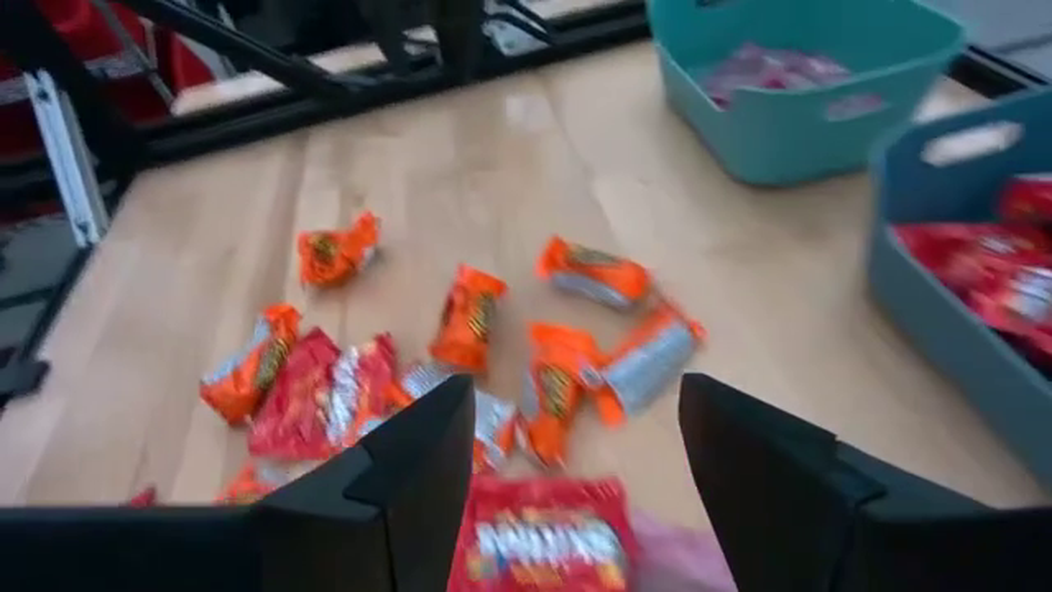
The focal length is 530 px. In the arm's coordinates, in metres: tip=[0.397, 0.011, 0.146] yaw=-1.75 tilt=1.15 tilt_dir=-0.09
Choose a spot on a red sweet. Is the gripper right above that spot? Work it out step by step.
Red sweet: at (539, 543)
Spot straight below the gripper: below the image
Error right in the image: about -0.033 m
Error up in the image: about 0.021 m
Image right, in the arm's axes = (cos(yaw), sin(yaw)) = (cos(-1.75), sin(-1.75)) = (-0.178, -0.984)
Image up, in the arm's axes = (-sin(yaw), cos(yaw)) = (0.984, -0.178)
Move = error right * image right + error up * image up = -0.033 * (-0.178, -0.984) + 0.021 * (0.984, -0.178) = (0.027, 0.029) m
Target = tip + move = (0.397, 0.011) + (0.027, 0.029) = (0.424, 0.040) m
Distance to move = sqrt(0.027^2 + 0.029^2) = 0.040 m
Lined up (within 0.02 m)? 0.040 >= 0.02, so no
